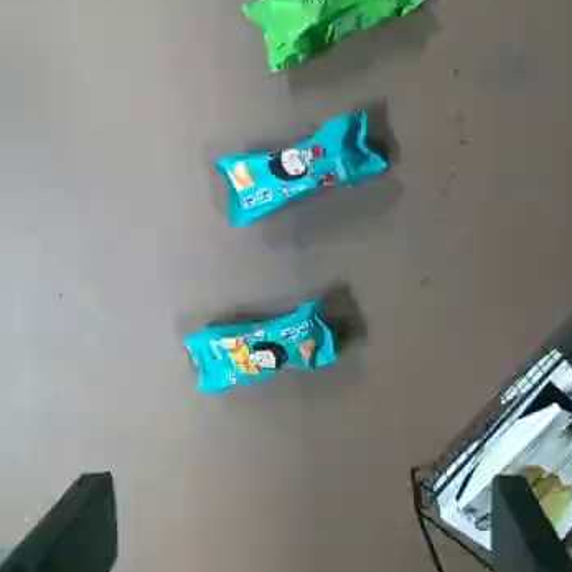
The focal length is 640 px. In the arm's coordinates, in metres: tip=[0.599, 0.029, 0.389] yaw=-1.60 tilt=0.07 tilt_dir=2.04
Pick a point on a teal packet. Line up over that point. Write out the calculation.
Teal packet: pixel (266, 180)
Going straight down, the gripper lands at: (362, 254)
Offset right in the image ≈ -0.072 m
Offset up in the image ≈ 0.063 m
Image right, in the arm's axes = (cos(yaw), sin(yaw)) = (cos(-1.60), sin(-1.60)) = (-0.029, -1.000)
Image up, in the arm's axes = (-sin(yaw), cos(yaw)) = (1.000, -0.029)
Move = offset right · image right + offset up · image up = -0.072 · (-0.029, -1.000) + 0.063 · (1.000, -0.029) = (0.065, 0.070) m
Goal = tip + move = (0.599, 0.029) + (0.065, 0.070) = (0.664, 0.099) m
Length of the move = √(0.065² + 0.070²) = 0.096 m
Lined up before moving (within 0.02 m)? 0.096 ≥ 0.02, so no
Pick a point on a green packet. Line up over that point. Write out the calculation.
Green packet: pixel (302, 22)
Going straight down, the gripper lands at: (362, 254)
Offset right in the image ≈ -0.042 m
Offset up in the image ≈ 0.180 m
Image right, in the arm's axes = (cos(yaw), sin(yaw)) = (cos(-1.60), sin(-1.60)) = (-0.029, -1.000)
Image up, in the arm's axes = (-sin(yaw), cos(yaw)) = (1.000, -0.029)
Move = offset right · image right + offset up · image up = -0.042 · (-0.029, -1.000) + 0.180 · (1.000, -0.029) = (0.181, 0.037) m
Goal = tip + move = (0.599, 0.029) + (0.181, 0.037) = (0.780, 0.066) m
Length of the move = √(0.181² + 0.037²) = 0.185 m
Lined up before moving (within 0.02 m)? 0.185 ≥ 0.02, so no
